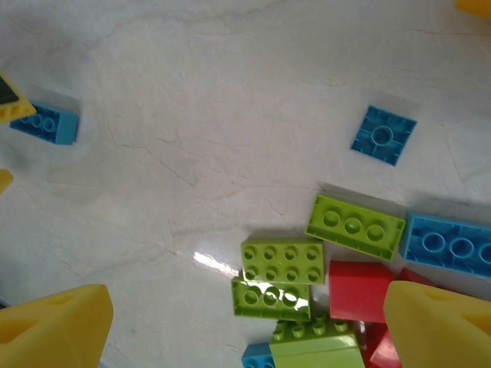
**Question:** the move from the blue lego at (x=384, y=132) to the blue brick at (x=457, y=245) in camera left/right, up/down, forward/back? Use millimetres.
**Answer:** 46 mm right, then 75 mm down, then 4 mm back

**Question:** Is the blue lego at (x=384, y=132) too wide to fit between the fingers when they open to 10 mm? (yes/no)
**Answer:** Yes

